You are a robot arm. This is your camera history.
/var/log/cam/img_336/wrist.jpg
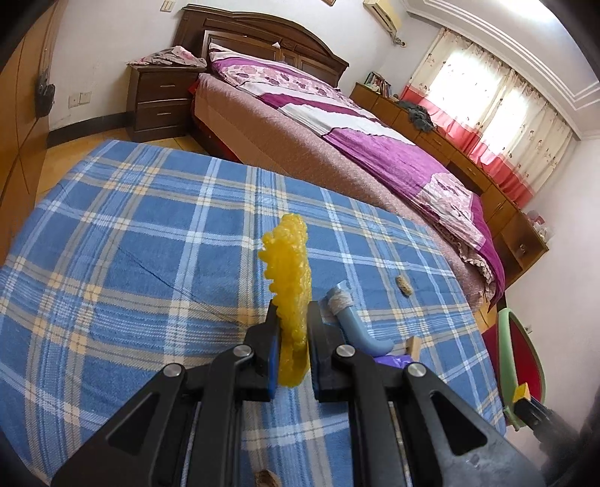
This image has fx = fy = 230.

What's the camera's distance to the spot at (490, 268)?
The camera is 56.9 centimetres from the spot at (490, 268).
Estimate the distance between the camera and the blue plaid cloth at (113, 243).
Approximately 13.7 centimetres.
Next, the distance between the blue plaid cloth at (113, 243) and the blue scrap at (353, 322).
Approximately 19.8 centimetres.
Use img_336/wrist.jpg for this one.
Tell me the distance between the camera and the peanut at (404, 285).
I'd say 24.2 centimetres.
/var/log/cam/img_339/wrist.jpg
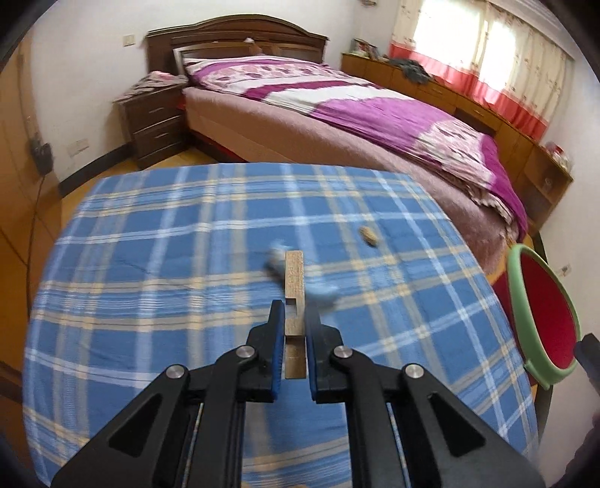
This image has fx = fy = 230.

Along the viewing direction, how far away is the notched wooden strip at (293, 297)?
Somewhere near 12.6 centimetres.
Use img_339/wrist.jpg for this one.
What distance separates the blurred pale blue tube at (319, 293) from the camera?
I'd estimate 18.3 centimetres.
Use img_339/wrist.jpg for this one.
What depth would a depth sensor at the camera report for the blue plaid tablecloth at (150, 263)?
Somewhere near 19.1 centimetres.
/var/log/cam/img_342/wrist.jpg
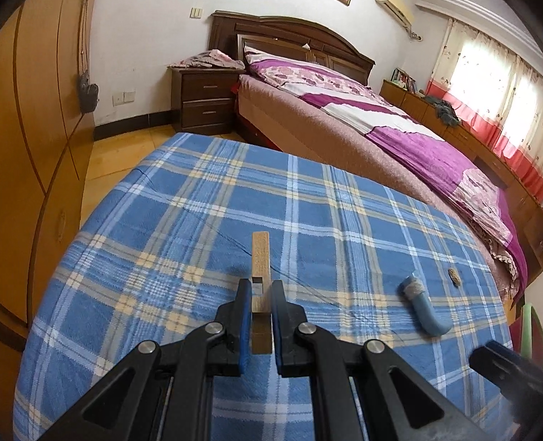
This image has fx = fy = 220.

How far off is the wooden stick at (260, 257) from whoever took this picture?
Close to 13.3 centimetres.
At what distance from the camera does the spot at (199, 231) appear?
Close to 17.2 centimetres.
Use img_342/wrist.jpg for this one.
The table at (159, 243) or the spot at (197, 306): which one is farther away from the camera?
The table at (159, 243) is farther.
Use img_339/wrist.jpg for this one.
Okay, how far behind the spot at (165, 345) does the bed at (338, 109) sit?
Around 63.7 centimetres deeper.
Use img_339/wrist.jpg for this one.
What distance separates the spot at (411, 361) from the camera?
About 16.1 centimetres.
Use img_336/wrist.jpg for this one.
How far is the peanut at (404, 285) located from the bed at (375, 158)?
They're about 68.5 centimetres apart.
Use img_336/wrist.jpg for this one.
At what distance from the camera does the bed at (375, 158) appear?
Roughly 78.6 centimetres.
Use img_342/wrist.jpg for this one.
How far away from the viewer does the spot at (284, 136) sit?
Close to 111.8 centimetres.
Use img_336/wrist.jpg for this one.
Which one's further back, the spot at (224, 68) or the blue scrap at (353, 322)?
The spot at (224, 68) is farther.
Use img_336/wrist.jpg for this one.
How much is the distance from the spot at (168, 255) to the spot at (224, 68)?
That's roughly 154.6 centimetres.
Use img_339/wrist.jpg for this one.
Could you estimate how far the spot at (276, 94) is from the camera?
The camera is 93.1 centimetres from the spot at (276, 94).
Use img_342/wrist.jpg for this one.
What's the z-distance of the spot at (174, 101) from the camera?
The depth is 132.8 centimetres.
